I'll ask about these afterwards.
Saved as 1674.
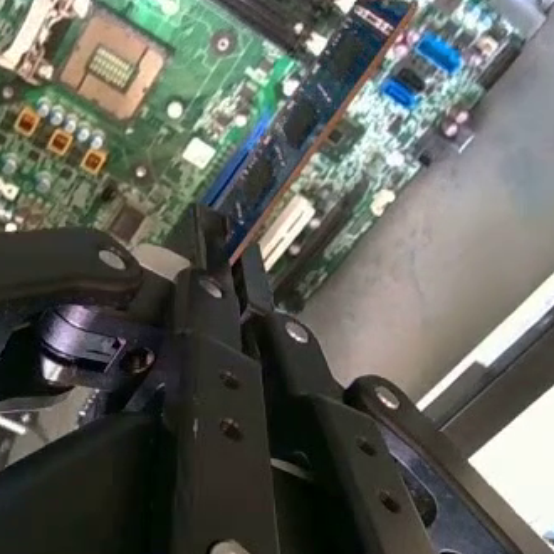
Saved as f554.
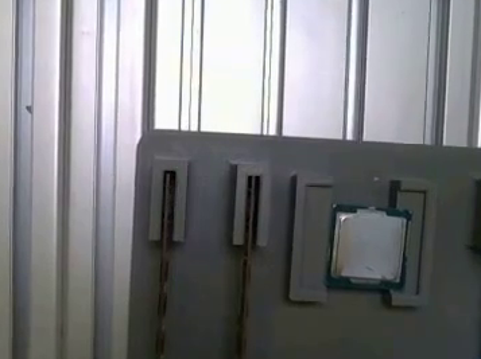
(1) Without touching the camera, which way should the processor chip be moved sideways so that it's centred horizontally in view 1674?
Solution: right
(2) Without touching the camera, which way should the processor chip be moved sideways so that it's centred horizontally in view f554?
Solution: left
